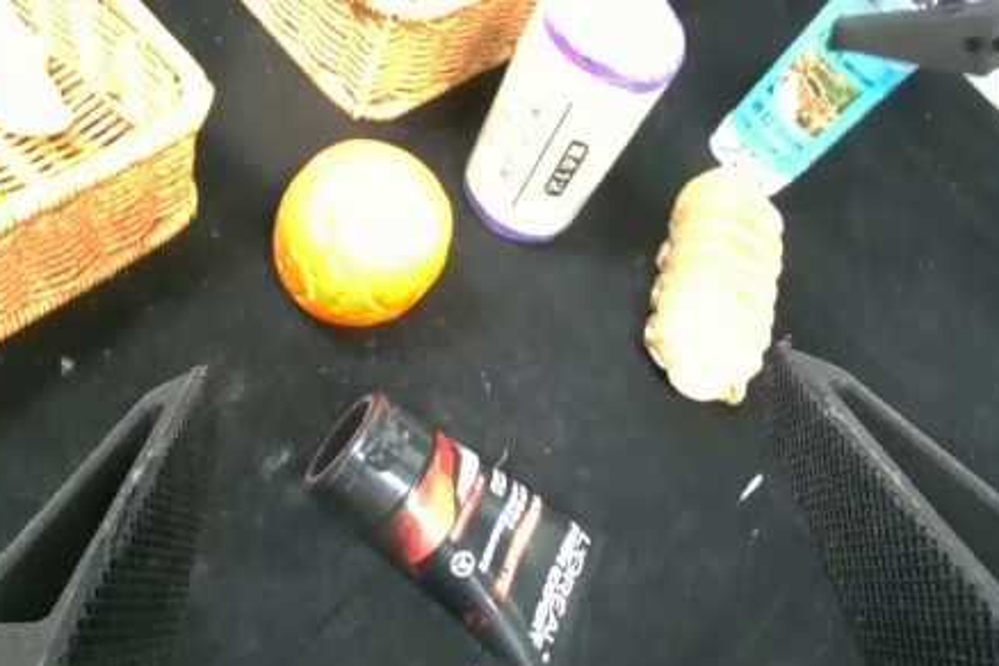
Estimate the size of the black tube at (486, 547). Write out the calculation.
True size ≈ 12.7 cm
Edge pixels: (338, 424), (573, 619)
Apparent size = √((573 - 338)² + (619 - 424)²) = 305 px
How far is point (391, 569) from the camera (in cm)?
29.5
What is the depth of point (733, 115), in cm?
46.0
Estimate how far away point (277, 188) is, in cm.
35.2
